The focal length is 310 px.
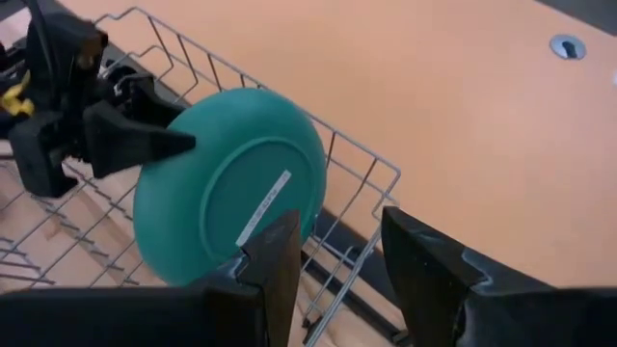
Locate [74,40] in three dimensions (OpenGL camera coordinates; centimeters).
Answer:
(-18.7, 10.6, -25.0)

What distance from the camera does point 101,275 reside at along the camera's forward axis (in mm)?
470

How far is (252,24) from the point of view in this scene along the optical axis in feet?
2.288

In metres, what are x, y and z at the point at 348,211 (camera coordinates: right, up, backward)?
(0.067, -0.064, -0.511)

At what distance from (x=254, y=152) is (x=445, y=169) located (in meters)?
0.394

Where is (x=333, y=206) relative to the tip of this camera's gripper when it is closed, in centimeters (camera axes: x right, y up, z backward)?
(3.2, -3.8, -40.5)

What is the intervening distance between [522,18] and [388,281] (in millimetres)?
707

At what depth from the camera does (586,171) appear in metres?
0.565

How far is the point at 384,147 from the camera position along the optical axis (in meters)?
0.575

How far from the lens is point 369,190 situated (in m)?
0.531

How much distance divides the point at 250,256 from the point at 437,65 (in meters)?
0.707

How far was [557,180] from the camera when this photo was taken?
1.821ft

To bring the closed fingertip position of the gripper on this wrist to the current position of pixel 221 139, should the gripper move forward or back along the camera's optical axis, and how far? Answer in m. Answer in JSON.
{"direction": "forward", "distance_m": 0.175}

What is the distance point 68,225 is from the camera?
0.501 metres

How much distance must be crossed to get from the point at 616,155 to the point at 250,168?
69.2cm

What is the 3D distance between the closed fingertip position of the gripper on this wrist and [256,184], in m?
0.217

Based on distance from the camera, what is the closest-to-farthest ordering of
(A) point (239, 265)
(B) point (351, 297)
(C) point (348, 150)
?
(A) point (239, 265)
(B) point (351, 297)
(C) point (348, 150)

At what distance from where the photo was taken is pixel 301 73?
64.2 centimetres

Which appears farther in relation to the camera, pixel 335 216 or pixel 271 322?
pixel 335 216

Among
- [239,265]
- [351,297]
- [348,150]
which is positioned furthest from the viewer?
[348,150]

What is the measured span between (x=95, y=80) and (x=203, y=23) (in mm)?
486

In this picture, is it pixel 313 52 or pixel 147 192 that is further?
pixel 313 52

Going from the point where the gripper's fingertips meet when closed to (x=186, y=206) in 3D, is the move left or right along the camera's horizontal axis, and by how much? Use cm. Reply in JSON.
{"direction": "left", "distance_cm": 11.8}

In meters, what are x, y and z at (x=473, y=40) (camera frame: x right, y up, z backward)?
(0.375, 0.295, -0.699)

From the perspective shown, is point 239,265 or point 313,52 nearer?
point 239,265

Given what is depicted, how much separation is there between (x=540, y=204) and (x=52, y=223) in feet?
2.670

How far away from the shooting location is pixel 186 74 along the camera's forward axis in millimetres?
629
